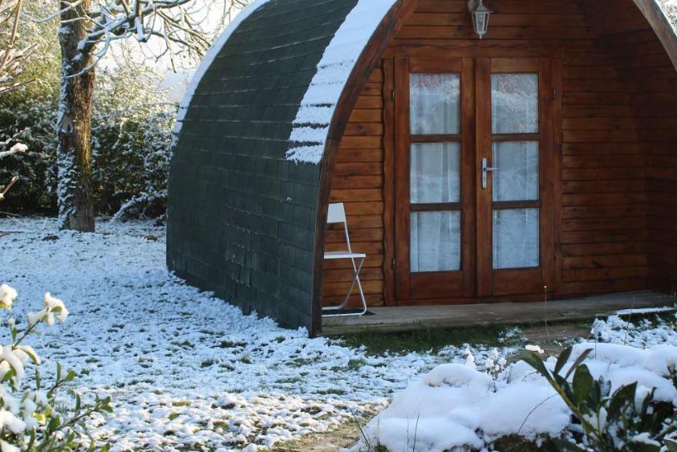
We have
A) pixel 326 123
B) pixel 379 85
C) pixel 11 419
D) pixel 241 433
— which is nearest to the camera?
pixel 11 419

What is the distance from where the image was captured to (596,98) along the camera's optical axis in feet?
28.8

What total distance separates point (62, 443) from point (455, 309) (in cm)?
534

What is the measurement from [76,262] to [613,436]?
10.1 m

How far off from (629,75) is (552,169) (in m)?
1.00

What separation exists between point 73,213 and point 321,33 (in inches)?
291

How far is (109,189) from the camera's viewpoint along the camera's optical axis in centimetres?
1614

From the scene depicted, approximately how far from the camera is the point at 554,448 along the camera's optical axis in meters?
3.57

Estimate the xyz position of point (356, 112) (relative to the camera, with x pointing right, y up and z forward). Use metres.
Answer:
(0.14, 0.88, 8.17)

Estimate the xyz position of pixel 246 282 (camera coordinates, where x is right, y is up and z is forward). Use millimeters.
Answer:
(-727, -443, 8424)

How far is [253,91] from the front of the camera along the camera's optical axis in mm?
8850

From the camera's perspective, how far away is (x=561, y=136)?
8696mm

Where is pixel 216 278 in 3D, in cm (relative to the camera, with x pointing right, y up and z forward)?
(-106, -46, 926)

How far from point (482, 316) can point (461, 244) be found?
853mm

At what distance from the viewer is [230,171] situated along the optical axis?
8.90 metres

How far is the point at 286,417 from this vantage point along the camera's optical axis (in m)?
5.53

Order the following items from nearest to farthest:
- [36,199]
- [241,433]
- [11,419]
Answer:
[11,419], [241,433], [36,199]

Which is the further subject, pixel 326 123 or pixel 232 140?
pixel 232 140

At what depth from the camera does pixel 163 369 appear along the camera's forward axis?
21.9 feet

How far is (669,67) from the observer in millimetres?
8023

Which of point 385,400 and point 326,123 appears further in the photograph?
point 326,123

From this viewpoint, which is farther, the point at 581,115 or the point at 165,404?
the point at 581,115

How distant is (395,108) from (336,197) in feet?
2.73
